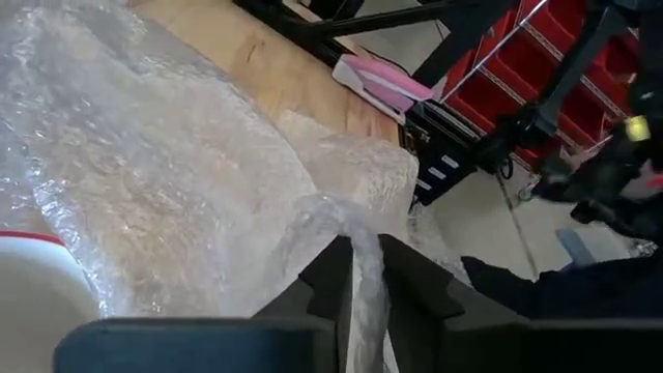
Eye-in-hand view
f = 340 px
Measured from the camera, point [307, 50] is 23.8 inches away.
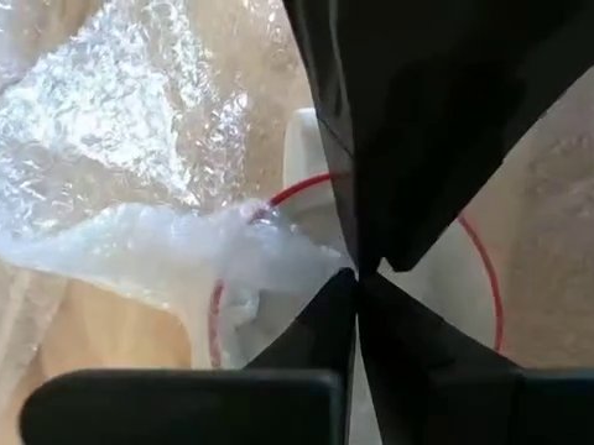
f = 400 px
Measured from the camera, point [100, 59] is 6.9 inches away.
